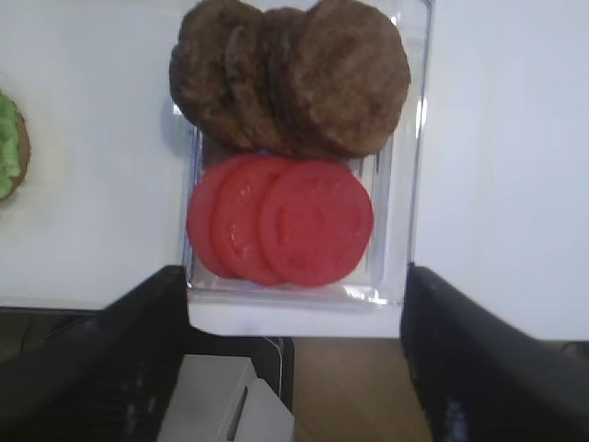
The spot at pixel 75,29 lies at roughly 0.303 m from the camera.
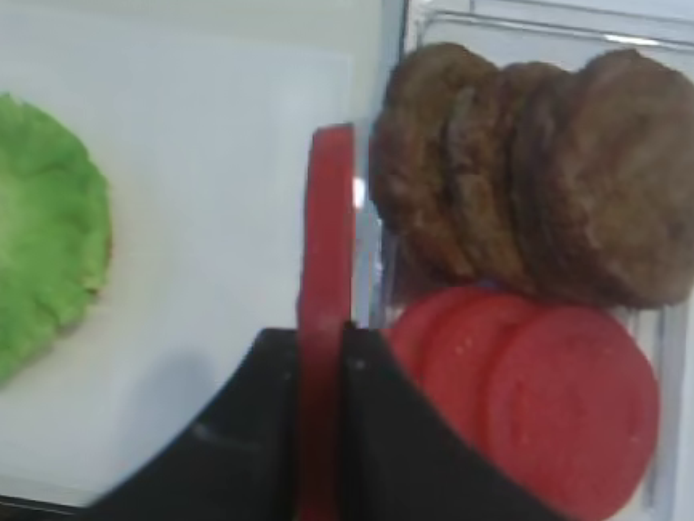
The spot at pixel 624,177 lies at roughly 0.283 m from the camera.
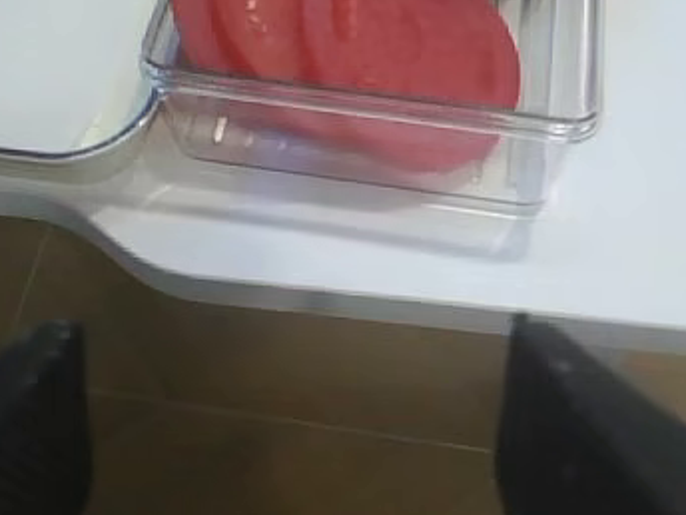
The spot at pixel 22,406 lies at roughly 0.096 m from the camera.
